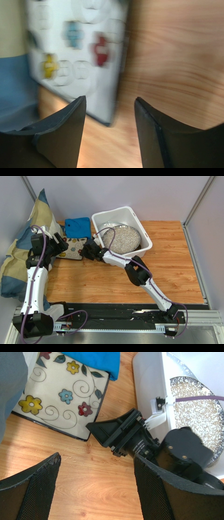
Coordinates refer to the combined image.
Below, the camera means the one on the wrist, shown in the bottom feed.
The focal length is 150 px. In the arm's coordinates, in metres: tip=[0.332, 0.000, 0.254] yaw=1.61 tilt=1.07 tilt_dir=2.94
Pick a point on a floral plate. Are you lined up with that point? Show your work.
Floral plate: pixel (61, 394)
Where the gripper would land if it went straight down: (57, 457)
Offset right in the picture ≈ -0.001 m
Offset up in the picture ≈ 0.157 m
Picture right, in the arm's axes = (cos(yaw), sin(yaw)) = (cos(1.61), sin(1.61)) = (-0.039, 0.999)
Picture up, in the arm's axes = (-sin(yaw), cos(yaw)) = (-0.999, -0.039)
Move = offset right × picture right + offset up × picture up = -0.001 × (-0.039, 0.999) + 0.157 × (-0.999, -0.039) = (-0.157, -0.007) m
Goal = tip + move = (0.332, 0.000) + (-0.157, -0.007) = (0.175, -0.007) m
Length of the move = √((-0.157)² + (-0.007)²) = 0.157 m
Lined up (within 0.02 m)? 0.157 ≥ 0.02, so no
